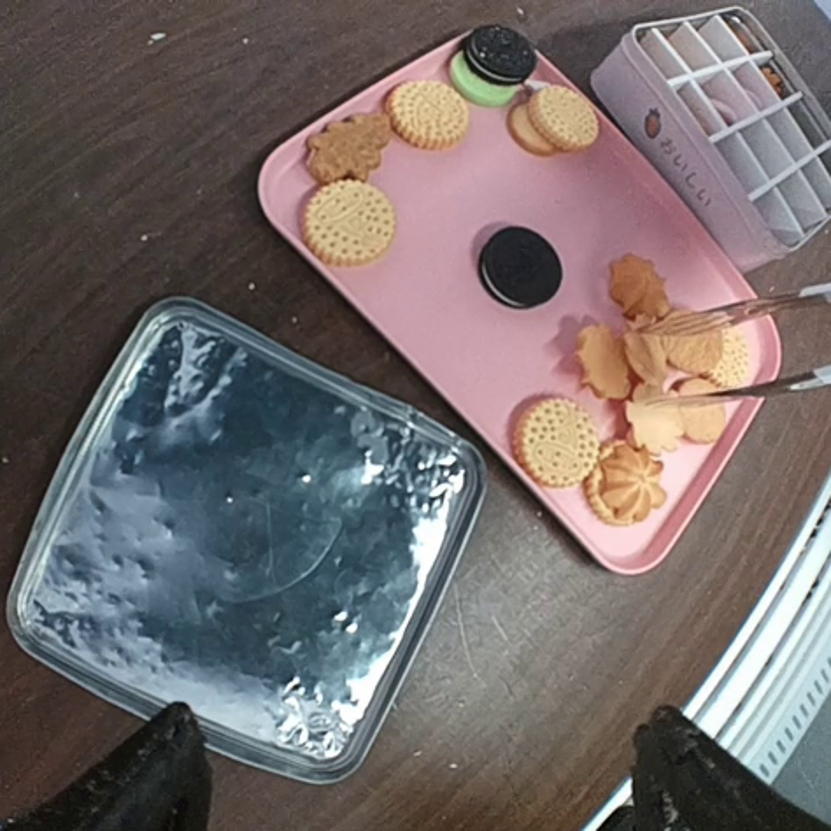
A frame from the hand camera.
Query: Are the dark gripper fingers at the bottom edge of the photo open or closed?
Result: Open
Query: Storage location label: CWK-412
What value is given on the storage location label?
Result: CWK-412
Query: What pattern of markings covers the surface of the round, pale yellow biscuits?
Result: Small round holes
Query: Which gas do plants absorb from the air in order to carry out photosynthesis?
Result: Plants absorb carbon dioxide to carry out photosynthesis.
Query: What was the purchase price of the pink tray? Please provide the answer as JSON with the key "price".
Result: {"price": "cannot be determined from the photo"}
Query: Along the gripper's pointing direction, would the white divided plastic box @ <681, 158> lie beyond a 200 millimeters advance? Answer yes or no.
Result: yes
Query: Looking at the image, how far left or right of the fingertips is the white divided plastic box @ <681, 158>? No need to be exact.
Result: right: 170 millimeters
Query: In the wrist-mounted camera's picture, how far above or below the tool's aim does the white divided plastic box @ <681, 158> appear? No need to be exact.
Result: up: 118 millimeters
